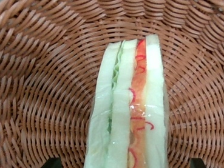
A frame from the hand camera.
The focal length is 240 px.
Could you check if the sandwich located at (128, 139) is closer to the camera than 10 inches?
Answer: yep
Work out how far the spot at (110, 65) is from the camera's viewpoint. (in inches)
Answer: 7.2 inches
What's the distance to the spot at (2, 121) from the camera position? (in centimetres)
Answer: 23.7 centimetres
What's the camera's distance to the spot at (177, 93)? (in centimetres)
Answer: 22.0 centimetres
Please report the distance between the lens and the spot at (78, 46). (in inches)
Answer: 9.1 inches
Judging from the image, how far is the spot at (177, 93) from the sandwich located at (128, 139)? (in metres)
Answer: 0.098 metres
